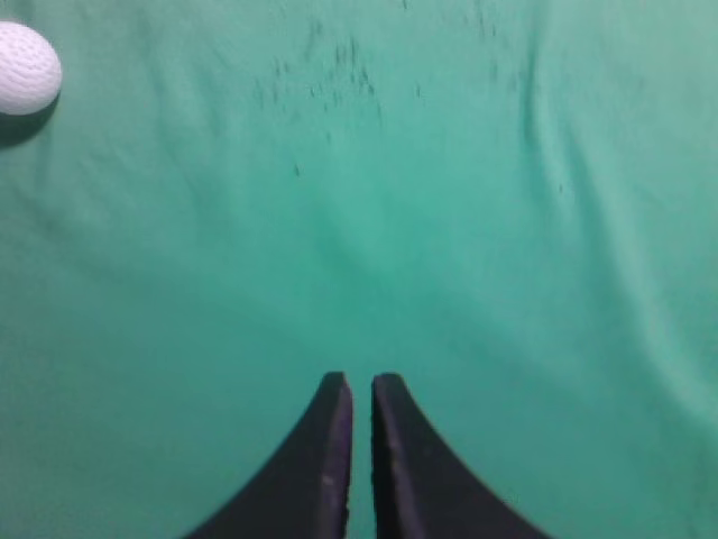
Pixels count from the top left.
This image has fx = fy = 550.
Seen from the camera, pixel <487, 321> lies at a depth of 24.7 centimetres.
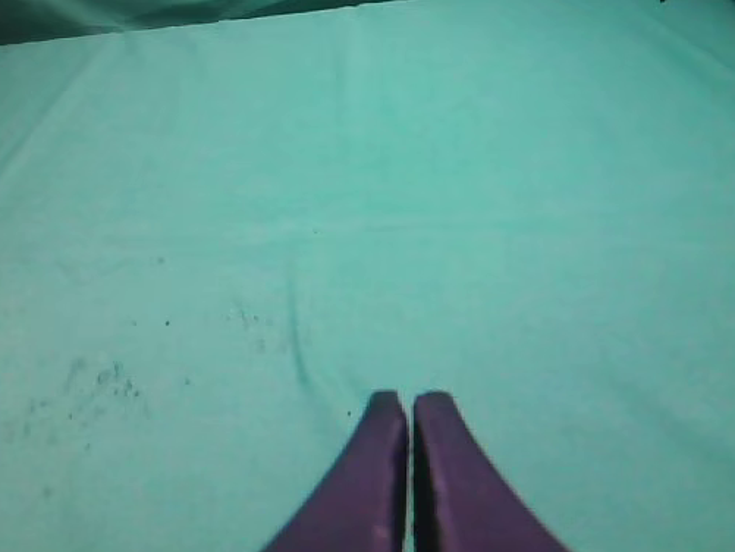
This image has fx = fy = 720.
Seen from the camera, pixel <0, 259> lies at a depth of 43.1 centimetres.
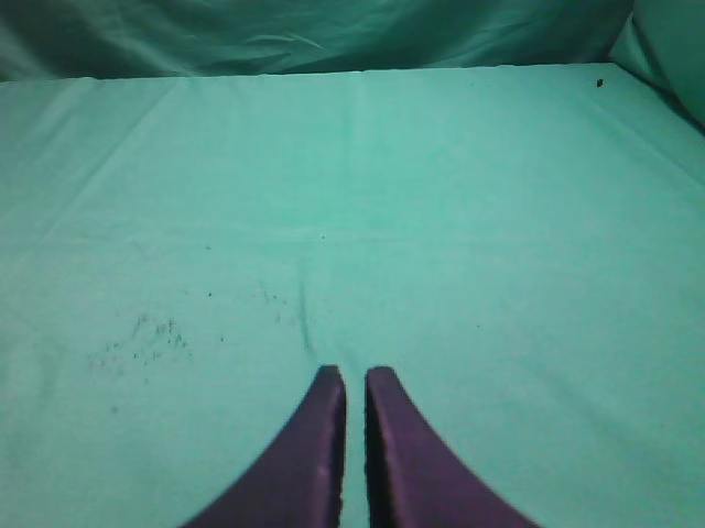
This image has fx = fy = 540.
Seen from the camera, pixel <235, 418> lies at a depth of 28.3 centimetres.
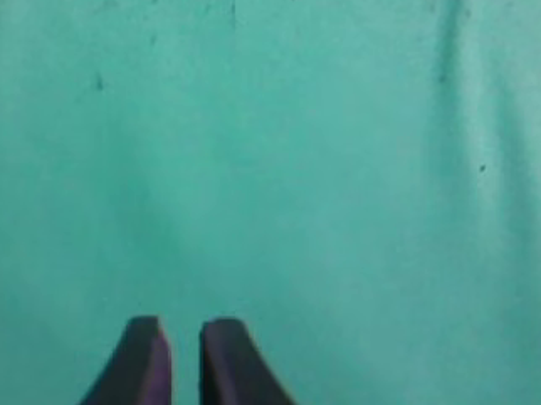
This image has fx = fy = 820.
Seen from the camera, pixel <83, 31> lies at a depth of 25.6 centimetres.
